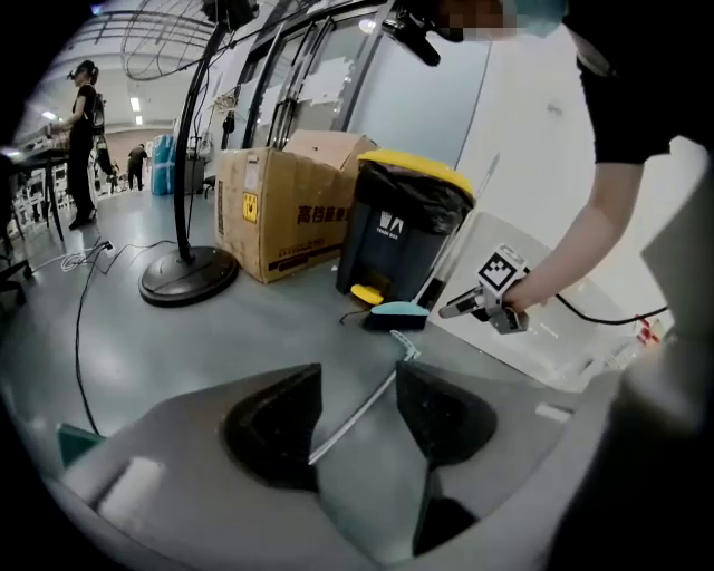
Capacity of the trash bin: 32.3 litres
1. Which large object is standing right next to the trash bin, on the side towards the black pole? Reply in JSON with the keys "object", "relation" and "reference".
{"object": "cardboard box", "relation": "next to", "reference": "trash bin"}
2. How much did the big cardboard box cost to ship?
I can't tell the shipping cost of the cardboard box from the photo.
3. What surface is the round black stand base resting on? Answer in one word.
Floor
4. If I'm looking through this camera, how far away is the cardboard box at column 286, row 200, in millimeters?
around 516 millimeters
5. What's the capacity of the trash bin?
The trash bin has a capacity of 32.3 litres.
